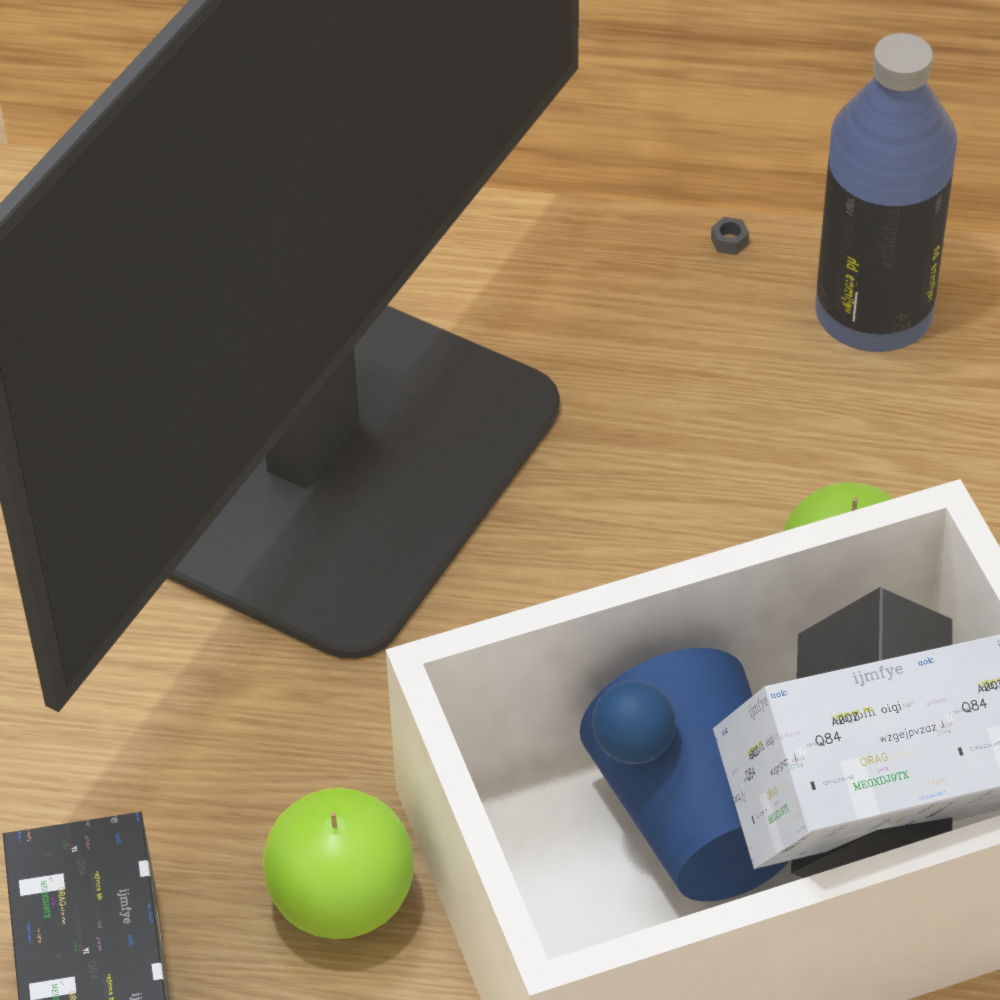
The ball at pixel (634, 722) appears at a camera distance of 1.50 m.
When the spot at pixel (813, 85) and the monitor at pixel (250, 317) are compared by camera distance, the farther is the spot at pixel (813, 85).
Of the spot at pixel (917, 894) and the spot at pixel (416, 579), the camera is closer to the spot at pixel (917, 894).
